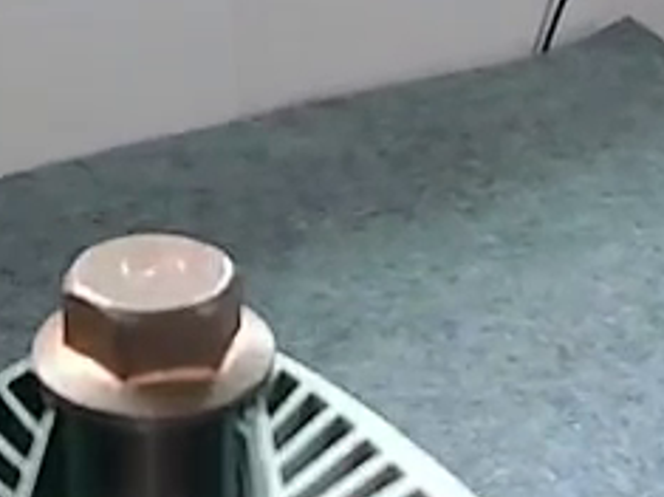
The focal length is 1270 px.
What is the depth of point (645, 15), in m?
0.757
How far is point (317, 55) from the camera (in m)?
0.619
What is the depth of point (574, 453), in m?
0.435
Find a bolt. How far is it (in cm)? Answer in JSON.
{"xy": [153, 351], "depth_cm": 11.1}
